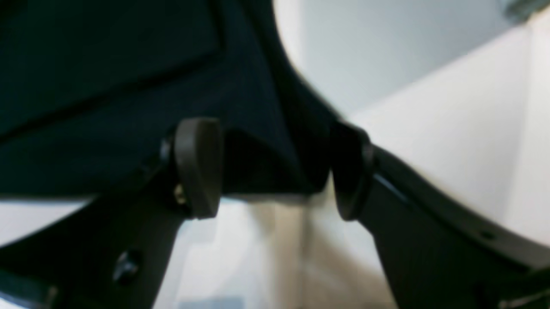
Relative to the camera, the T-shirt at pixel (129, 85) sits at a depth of 143 mm.
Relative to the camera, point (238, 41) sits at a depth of 143 mm.
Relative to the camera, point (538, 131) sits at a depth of 137 mm.
